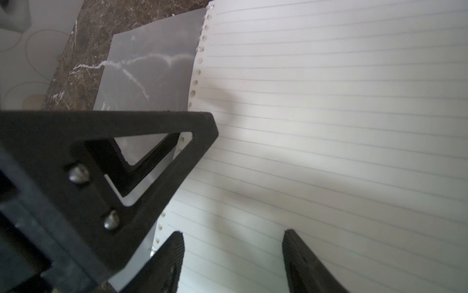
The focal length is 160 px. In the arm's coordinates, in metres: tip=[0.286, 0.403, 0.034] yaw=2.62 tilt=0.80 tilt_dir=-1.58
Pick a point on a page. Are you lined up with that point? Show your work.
Page: at (330, 86)
Where the gripper would land if it went straight down: (246, 230)
Offset right in the picture ≈ 0.059 m
Offset up in the picture ≈ 0.087 m
Picture right, in the arm's axes = (cos(yaw), sin(yaw)) = (cos(2.62), sin(2.62)) = (-0.867, 0.498)
Picture up, in the arm's axes = (-sin(yaw), cos(yaw)) = (-0.498, -0.867)
Move = offset right · picture right + offset up · picture up = 0.059 · (-0.867, 0.498) + 0.087 · (-0.498, -0.867) = (-0.094, -0.046) m
New position = tip + move = (0.286, 0.403) + (-0.094, -0.046) = (0.192, 0.357) m
Distance to move = √((-0.094)² + (-0.046)²) = 0.105 m
Lined up (within 0.02 m)? 0.105 ≥ 0.02, so no
